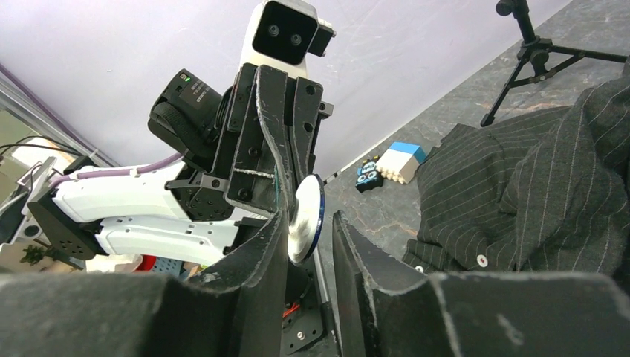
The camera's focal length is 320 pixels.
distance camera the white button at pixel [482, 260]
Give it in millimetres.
298 mm.
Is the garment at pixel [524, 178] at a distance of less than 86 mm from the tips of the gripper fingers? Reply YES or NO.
NO.
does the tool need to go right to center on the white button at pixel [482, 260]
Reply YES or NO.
YES.
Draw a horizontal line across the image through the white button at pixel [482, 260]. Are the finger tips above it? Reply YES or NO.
YES.
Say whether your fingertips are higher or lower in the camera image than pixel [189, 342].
Higher.
